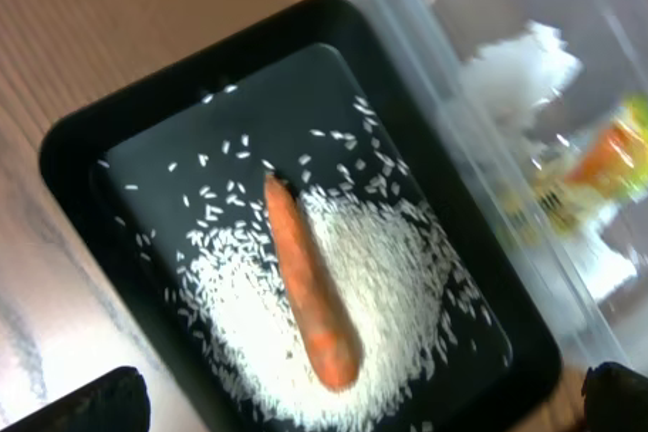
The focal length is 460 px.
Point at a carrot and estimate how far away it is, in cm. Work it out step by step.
Pixel: (320, 313)
Opposite edges: (274, 176), (347, 387)
Apparent span = √((347 - 274)² + (387 - 176)²) = 223 px
Actual span ≈ 12.9 cm
Distance from the camera = focal length · actual span / apparent span = 460 · 12.9 / 223 = 26.6 cm
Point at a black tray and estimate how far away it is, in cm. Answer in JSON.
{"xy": [313, 41], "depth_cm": 29.0}
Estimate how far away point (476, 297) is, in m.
0.310
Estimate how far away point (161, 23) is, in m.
0.275
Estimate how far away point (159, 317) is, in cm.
25.7
